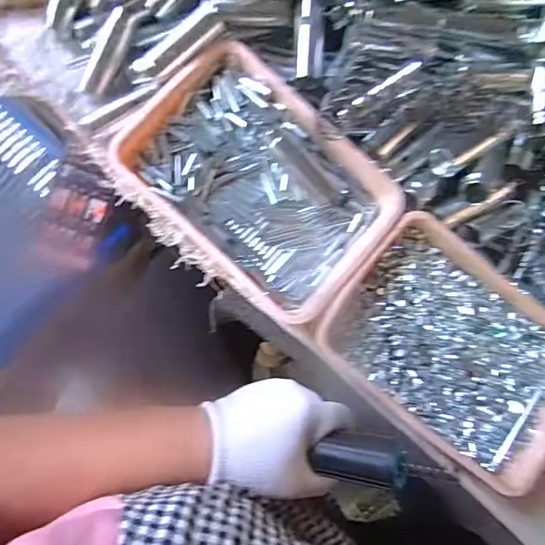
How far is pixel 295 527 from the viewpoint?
0.330 meters

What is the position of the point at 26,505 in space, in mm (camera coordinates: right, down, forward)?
(-154, 145, 273)

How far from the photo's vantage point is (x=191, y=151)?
1.139 feet

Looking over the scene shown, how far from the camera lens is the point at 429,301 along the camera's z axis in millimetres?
364

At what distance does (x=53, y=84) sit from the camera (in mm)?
359

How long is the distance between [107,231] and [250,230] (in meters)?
0.233

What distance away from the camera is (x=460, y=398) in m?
0.355

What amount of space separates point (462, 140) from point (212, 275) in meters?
0.221

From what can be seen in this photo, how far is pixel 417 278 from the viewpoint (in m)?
0.360

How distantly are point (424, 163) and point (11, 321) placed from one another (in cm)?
47.9

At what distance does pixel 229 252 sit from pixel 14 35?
9.84 inches

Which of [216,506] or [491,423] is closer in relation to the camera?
[216,506]

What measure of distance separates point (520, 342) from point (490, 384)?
0.142 feet

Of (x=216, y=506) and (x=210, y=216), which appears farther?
(x=210, y=216)

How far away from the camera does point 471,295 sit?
1.187 feet

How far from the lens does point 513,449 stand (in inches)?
13.68

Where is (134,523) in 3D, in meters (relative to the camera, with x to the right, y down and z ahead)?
(-0.070, 0.127, 0.222)

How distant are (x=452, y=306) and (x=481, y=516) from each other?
0.178 metres

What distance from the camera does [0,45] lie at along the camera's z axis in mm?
355

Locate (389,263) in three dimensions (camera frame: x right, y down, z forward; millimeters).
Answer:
(95, -7, 357)
